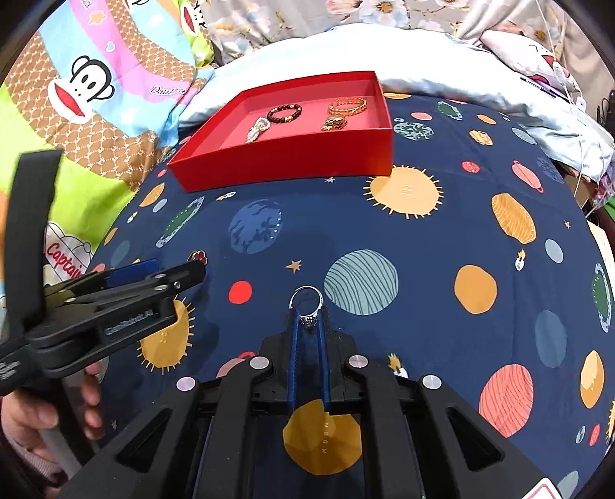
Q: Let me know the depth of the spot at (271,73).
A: 0.420 m.
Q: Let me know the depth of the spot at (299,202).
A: 0.204 m.
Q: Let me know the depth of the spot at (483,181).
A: 0.177 m.
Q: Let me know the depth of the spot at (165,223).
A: 0.242 m.
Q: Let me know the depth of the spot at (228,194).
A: 0.233 m.
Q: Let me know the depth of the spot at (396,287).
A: 0.145 m.
